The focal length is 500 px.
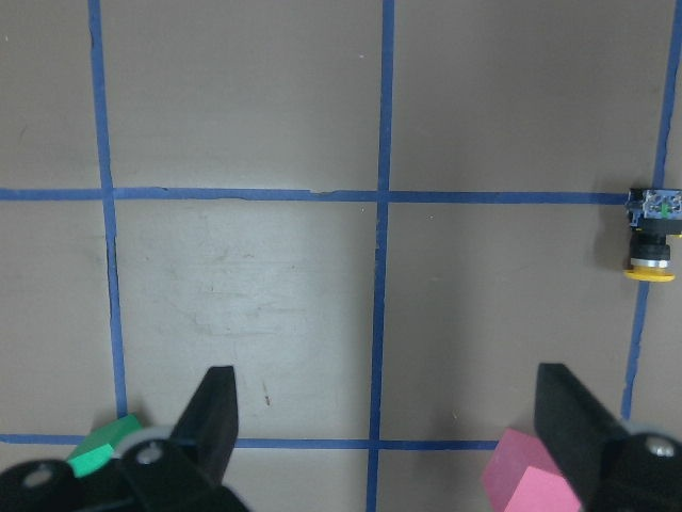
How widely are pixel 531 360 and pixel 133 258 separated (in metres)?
0.375

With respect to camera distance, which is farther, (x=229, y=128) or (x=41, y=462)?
(x=229, y=128)

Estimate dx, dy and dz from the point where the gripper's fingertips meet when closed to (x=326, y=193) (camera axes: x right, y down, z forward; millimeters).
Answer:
(-31, -92, 275)

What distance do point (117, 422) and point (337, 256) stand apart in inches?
10.25

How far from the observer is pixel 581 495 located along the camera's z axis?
11.5 cm

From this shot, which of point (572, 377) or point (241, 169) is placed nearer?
point (572, 377)

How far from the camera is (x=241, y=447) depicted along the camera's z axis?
1.577 ft

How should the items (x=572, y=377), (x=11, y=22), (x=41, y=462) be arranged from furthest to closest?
(x=11, y=22), (x=572, y=377), (x=41, y=462)

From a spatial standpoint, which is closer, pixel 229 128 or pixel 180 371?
pixel 229 128

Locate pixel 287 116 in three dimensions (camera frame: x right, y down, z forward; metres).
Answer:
(-0.053, -0.116, 0.421)

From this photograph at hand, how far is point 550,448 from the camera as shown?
13.4cm

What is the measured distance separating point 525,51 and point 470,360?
274 mm

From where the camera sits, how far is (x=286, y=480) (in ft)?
1.599

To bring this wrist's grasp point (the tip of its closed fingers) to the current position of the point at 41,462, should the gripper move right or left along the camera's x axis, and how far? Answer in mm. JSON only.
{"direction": "left", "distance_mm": 71}

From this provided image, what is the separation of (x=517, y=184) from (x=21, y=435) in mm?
519

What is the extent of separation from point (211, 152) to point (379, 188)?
0.485ft

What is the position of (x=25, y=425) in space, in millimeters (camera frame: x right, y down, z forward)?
(-310, 163, 474)

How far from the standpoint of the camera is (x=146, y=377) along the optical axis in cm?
46.6

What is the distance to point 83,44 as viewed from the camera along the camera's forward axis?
409 millimetres

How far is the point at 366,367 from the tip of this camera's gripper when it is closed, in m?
0.314

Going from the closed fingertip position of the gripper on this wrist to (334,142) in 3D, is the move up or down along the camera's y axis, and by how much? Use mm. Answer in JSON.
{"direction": "up", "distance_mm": 134}

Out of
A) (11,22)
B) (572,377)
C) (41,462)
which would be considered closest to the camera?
(41,462)

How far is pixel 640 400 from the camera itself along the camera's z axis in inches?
18.65

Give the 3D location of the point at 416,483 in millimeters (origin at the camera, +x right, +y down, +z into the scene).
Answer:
(65, 225, 489)

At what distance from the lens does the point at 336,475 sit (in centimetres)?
48.7

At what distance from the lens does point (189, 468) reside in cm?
9.5

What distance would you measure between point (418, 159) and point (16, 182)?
34.8 centimetres
